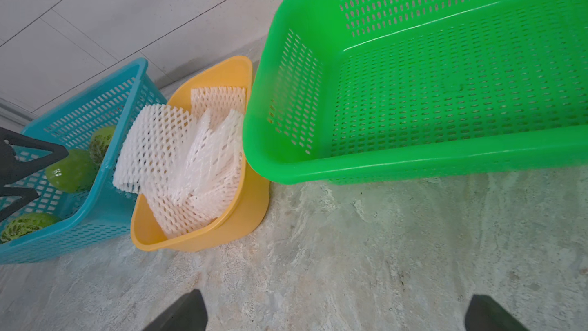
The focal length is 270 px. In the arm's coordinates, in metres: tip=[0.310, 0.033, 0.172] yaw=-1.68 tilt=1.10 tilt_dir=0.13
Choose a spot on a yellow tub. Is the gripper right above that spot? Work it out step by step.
Yellow tub: pixel (236, 224)
Where the gripper would land: (420, 330)
Gap right in the image ≈ -0.170 m
Gap up in the image ≈ 0.088 m
Image right, in the arm's axes = (cos(yaw), sin(yaw)) = (cos(-1.68), sin(-1.68)) = (-0.109, -0.994)
Image up, in the arm's axes = (-sin(yaw), cos(yaw)) = (0.994, -0.109)
Move = gap right · image right + gap up · image up = -0.170 · (-0.109, -0.994) + 0.088 · (0.994, -0.109) = (0.106, 0.159) m
New position = tip + move = (0.310, 0.033) + (0.106, 0.159) = (0.416, 0.192) m
Length of the move = √(0.106² + 0.159²) = 0.191 m
Lined up (within 0.02 m)? 0.191 ≥ 0.02, so no
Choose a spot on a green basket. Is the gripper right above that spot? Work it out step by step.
Green basket: pixel (524, 35)
Where the gripper would land: (420, 330)
Gap right in the image ≈ 0.148 m
Gap up in the image ≈ 0.244 m
Image right, in the arm's axes = (cos(yaw), sin(yaw)) = (cos(-1.68), sin(-1.68)) = (-0.109, -0.994)
Image up, in the arm's axes = (-sin(yaw), cos(yaw)) = (0.994, -0.109)
Move = gap right · image right + gap up · image up = 0.148 · (-0.109, -0.994) + 0.244 · (0.994, -0.109) = (0.226, -0.174) m
New position = tip + move = (0.310, 0.033) + (0.226, -0.174) = (0.536, -0.141) m
Length of the move = √(0.226² + (-0.174)²) = 0.285 m
Lined up (within 0.02 m)? 0.285 ≥ 0.02, so no
